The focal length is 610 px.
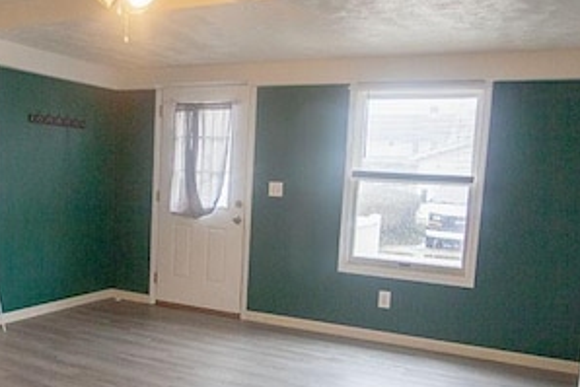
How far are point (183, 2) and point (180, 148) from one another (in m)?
2.33

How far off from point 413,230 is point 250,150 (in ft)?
5.00

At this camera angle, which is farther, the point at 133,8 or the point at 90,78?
the point at 90,78

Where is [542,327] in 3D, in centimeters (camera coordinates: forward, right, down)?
(457, 177, 97)

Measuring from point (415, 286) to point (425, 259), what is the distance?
23cm

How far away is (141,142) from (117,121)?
0.34 metres

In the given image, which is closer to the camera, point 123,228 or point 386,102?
point 386,102

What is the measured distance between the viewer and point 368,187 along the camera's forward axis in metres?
5.06

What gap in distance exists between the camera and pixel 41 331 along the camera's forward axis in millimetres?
4474

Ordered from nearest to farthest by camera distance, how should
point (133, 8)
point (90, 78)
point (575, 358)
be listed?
point (133, 8), point (575, 358), point (90, 78)

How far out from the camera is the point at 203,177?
18.2ft

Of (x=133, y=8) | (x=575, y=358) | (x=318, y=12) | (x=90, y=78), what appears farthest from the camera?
(x=90, y=78)

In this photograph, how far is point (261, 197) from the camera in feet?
17.7

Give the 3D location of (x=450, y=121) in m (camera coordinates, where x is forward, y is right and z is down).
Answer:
(4.84, 1.16, -0.51)

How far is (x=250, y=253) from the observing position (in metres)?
5.42

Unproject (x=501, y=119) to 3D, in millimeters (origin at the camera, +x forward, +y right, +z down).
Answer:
(4682, 1469, -502)

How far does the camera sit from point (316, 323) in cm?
516

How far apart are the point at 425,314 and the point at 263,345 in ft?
4.18

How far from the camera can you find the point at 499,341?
4.66 m

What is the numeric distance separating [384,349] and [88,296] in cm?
279

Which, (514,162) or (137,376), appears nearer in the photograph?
(137,376)

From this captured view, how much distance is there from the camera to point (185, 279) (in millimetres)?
5655

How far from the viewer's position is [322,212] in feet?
16.9
